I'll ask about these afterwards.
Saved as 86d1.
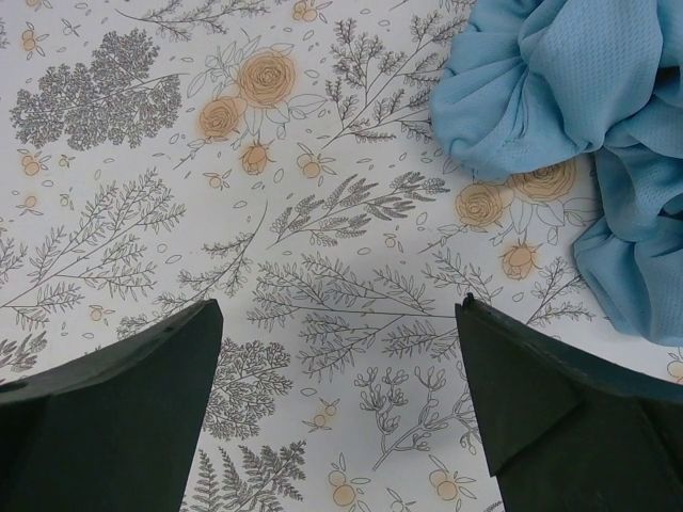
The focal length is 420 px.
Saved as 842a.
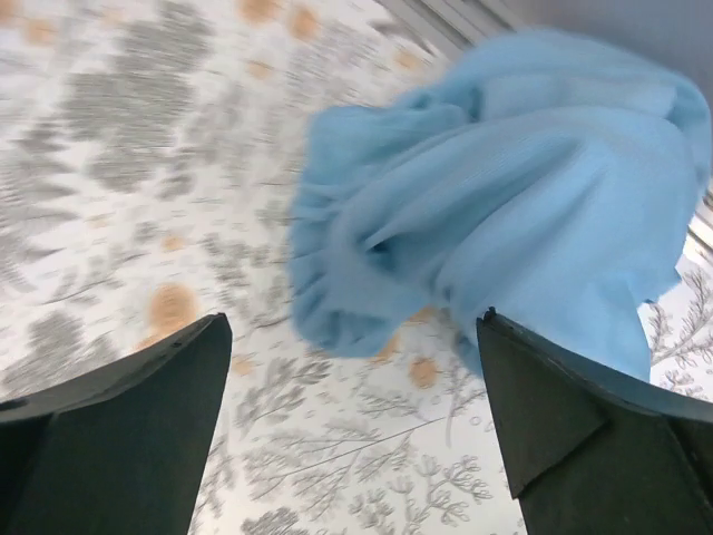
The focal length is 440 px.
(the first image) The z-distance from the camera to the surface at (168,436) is 10 cm.
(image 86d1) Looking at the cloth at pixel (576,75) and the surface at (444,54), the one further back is the surface at (444,54).
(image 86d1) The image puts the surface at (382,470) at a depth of 23 cm.
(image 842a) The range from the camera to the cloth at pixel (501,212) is 18 cm.
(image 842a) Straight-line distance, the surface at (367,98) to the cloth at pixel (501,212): 16 cm.
